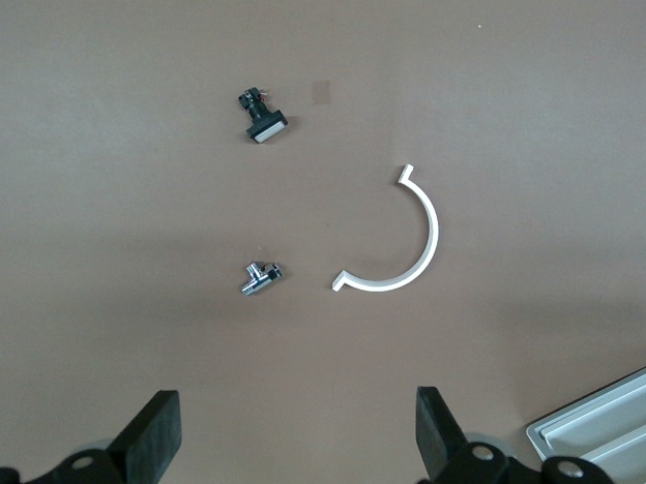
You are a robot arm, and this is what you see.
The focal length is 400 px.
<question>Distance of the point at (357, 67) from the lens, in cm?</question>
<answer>51.2 centimeters.</answer>
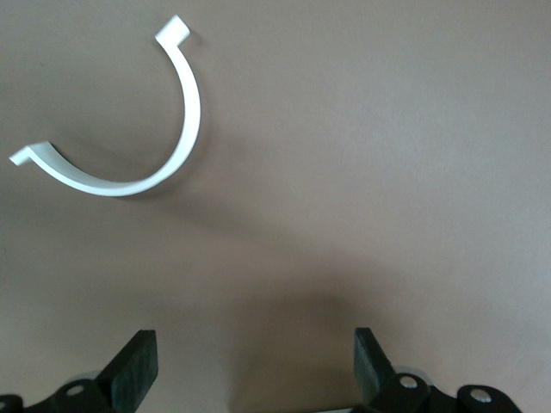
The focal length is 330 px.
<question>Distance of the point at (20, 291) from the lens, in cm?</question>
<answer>34.8 centimeters.</answer>
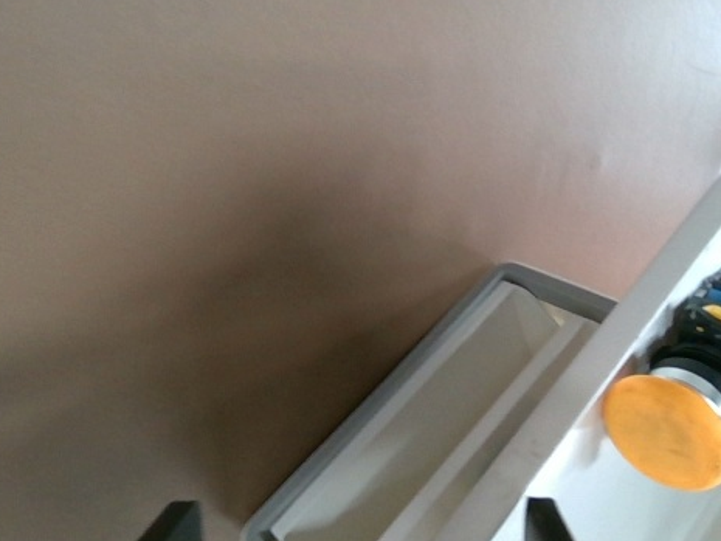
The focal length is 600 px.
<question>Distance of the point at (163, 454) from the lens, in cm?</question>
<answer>34.1 centimeters.</answer>
